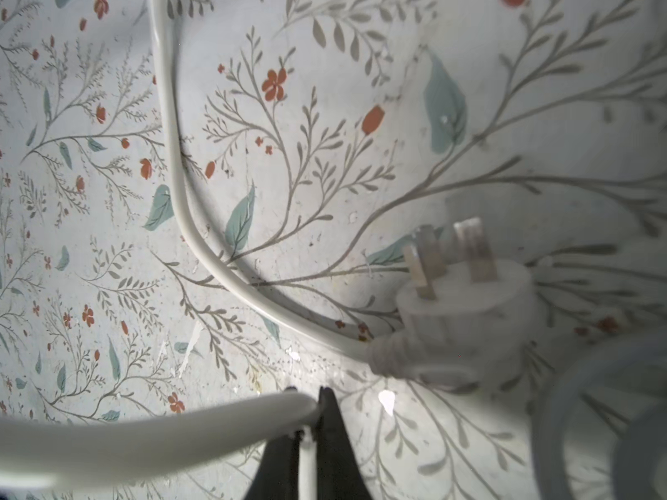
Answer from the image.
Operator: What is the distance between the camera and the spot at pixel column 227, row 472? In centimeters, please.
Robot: Its depth is about 15.7 cm.
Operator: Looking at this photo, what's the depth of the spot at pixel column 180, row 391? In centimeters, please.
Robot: It's roughly 16.7 cm from the lens.
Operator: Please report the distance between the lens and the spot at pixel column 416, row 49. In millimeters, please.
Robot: Its depth is about 96 mm.
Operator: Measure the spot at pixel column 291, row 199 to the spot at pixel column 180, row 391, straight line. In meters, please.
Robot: My estimate is 0.135 m.
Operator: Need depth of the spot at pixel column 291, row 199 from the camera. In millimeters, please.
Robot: The spot at pixel column 291, row 199 sits about 122 mm away.
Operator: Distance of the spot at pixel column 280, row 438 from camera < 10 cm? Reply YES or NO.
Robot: YES
